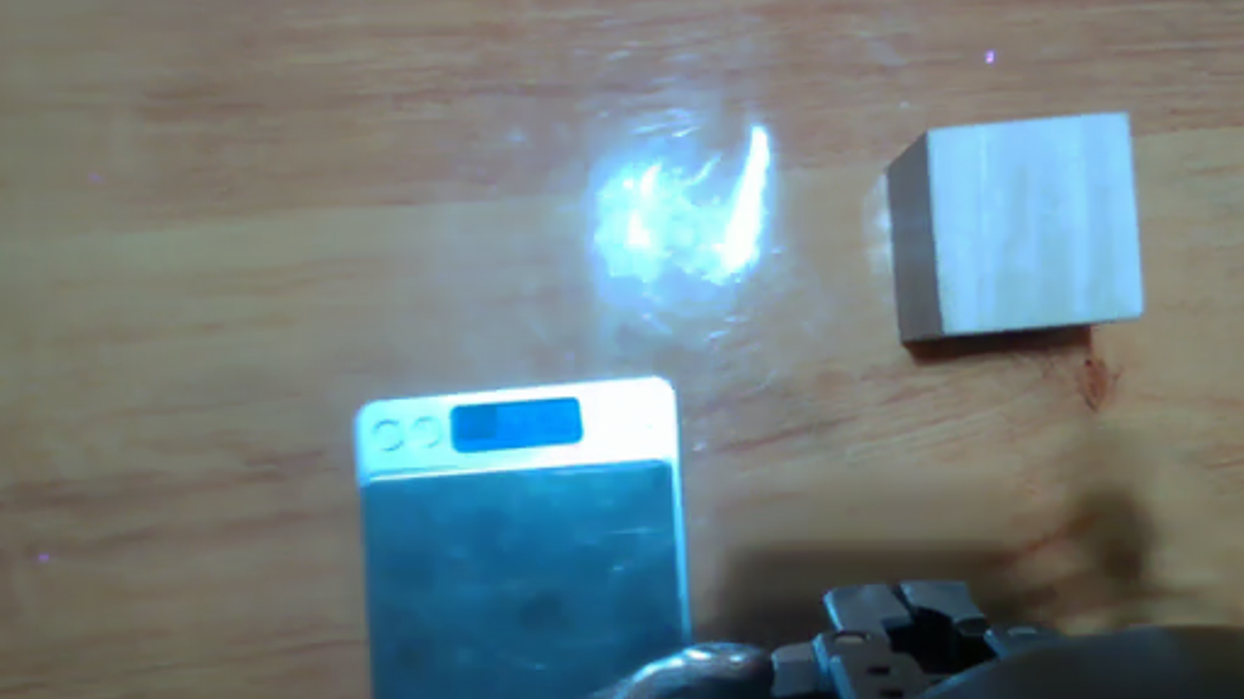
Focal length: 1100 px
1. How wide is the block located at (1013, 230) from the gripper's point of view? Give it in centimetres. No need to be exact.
8cm.
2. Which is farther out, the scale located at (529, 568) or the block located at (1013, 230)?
The scale.
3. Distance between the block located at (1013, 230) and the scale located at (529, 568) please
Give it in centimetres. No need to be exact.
18cm.
